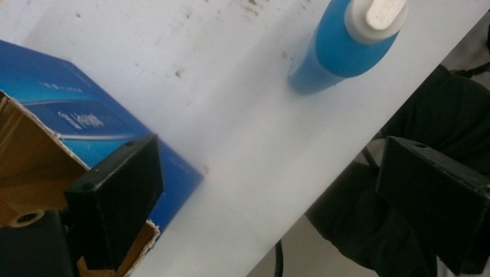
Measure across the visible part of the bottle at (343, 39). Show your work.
Physical size ≈ 4.8 cm
Edge pixels: (318, 24), (377, 61)
Size in the image = √((377 − 318)² + (61 − 24)²) = 70 px
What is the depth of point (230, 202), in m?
0.355
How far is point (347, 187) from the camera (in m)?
0.479
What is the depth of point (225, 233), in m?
0.361
